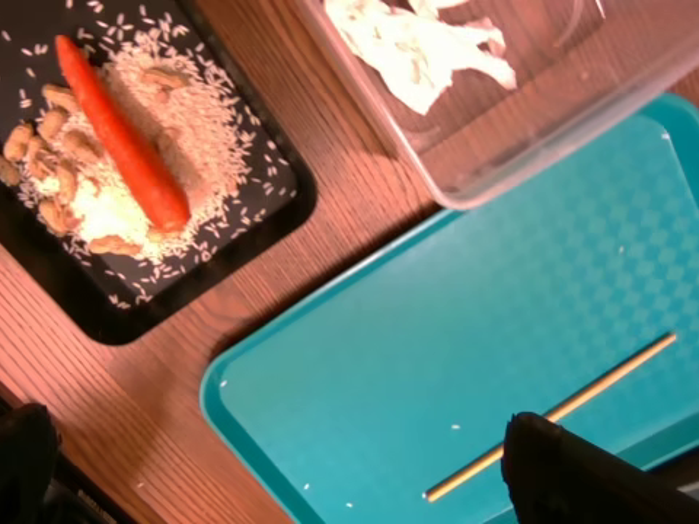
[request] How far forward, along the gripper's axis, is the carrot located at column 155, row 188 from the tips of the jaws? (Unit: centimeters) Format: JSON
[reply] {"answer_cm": 21.3}
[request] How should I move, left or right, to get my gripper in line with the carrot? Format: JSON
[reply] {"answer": "left"}
